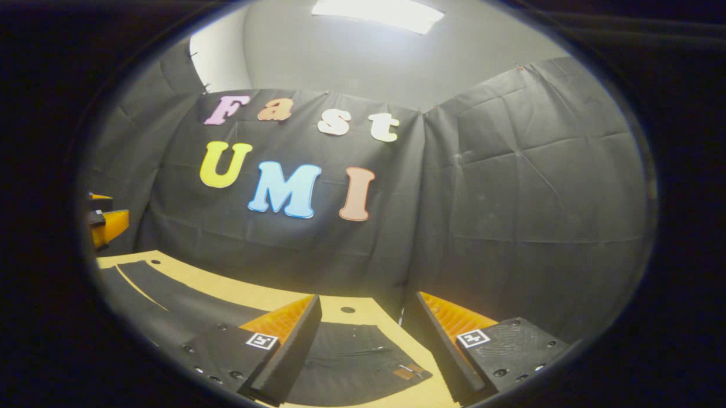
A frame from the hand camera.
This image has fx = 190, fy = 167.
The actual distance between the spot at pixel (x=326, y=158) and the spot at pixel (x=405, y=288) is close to 702 millimetres.
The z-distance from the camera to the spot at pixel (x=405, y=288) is 681 millimetres.
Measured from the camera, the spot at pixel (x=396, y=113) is 839 millimetres away.
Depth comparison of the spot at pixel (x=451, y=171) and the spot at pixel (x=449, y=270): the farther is the spot at pixel (x=451, y=171).
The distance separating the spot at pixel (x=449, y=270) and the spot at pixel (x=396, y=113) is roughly 832 millimetres.
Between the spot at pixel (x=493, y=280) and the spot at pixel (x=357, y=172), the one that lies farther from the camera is the spot at pixel (x=357, y=172).
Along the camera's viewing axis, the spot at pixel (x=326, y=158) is 773 millimetres out.
